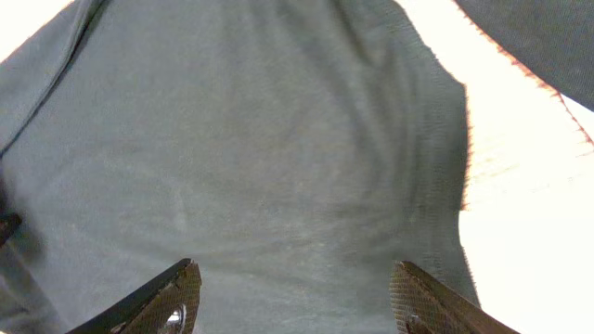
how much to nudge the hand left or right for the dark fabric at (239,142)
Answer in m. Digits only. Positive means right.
-0.046
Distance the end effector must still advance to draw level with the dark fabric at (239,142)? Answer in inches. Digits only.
6.4
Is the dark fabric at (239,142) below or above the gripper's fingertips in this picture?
above
